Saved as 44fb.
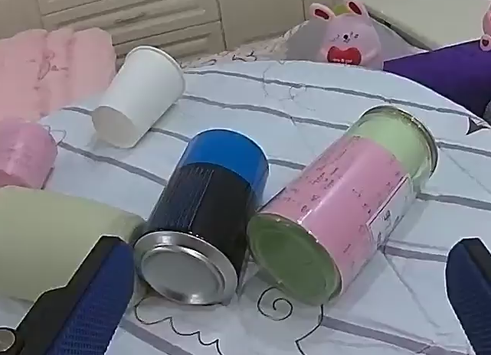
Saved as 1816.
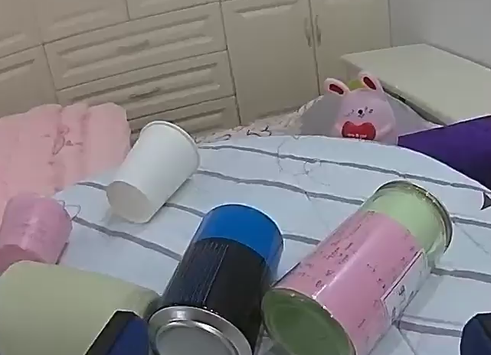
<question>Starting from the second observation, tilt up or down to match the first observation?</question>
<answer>Down.</answer>
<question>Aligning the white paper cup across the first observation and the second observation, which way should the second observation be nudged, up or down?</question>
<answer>Up.</answer>
